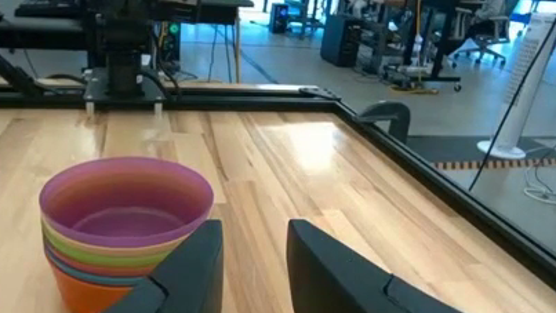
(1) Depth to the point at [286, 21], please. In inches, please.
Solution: Approx. 194.6in
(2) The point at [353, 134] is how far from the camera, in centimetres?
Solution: Approx. 71.0cm
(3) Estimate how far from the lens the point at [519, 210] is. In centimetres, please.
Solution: Approx. 231.2cm
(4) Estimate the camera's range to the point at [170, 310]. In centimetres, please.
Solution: Approx. 6.2cm
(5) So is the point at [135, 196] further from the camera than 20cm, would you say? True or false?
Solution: True
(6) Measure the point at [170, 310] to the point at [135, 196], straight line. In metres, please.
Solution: Approx. 0.295m
